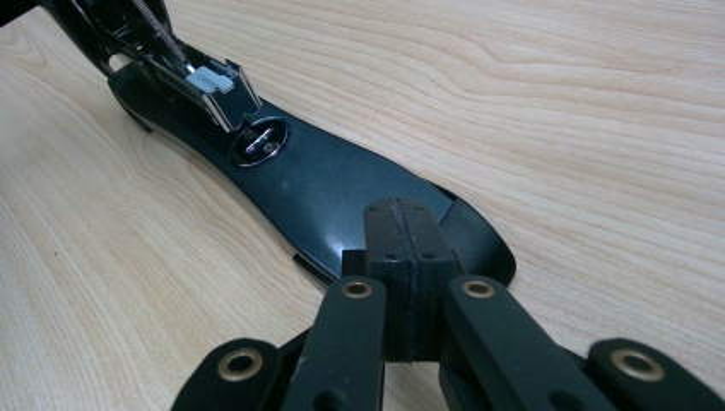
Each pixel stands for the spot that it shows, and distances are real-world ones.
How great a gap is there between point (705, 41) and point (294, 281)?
0.631 feet

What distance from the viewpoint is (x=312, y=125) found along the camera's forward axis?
0.164 m

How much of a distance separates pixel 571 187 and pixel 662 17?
10.6 cm

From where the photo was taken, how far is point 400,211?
3.78 inches

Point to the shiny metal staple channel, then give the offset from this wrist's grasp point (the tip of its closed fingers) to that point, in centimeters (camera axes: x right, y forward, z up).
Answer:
[214, 84], offset (-6.4, 2.6, 5.2)

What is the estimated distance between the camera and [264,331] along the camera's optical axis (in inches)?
4.94

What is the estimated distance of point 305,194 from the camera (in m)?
0.136

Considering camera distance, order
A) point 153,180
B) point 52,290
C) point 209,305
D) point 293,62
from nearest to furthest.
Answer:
1. point 209,305
2. point 52,290
3. point 153,180
4. point 293,62

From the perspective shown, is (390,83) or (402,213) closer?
(402,213)

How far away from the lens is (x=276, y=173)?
15.3 centimetres

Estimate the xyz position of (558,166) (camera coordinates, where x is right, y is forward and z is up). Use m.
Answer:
(0.072, 0.136, 0.014)

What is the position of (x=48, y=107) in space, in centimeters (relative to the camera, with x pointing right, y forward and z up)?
(-21.0, 24.8, 6.6)

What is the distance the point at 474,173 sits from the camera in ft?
0.467

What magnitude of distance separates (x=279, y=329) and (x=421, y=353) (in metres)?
0.063

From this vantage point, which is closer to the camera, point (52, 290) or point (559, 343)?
point (559, 343)

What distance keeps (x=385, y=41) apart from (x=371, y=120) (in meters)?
0.061

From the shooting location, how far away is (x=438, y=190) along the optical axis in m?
0.118

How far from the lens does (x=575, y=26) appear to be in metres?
0.177
